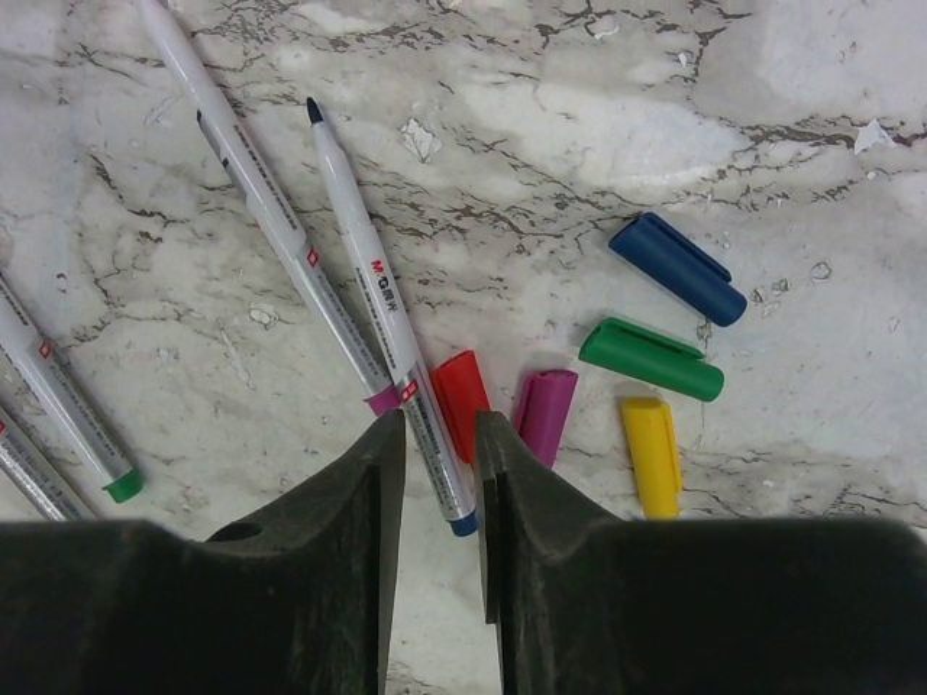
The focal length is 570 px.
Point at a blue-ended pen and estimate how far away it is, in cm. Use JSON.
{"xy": [370, 283], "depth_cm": 15.7}
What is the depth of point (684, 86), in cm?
15.0
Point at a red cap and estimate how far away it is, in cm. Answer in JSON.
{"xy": [464, 403], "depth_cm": 16.9}
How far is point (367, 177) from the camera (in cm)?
15.9
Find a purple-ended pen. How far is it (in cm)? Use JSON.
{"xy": [254, 181], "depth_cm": 15.2}
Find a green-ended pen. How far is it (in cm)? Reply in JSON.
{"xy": [65, 398], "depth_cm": 17.1}
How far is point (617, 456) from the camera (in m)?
0.181
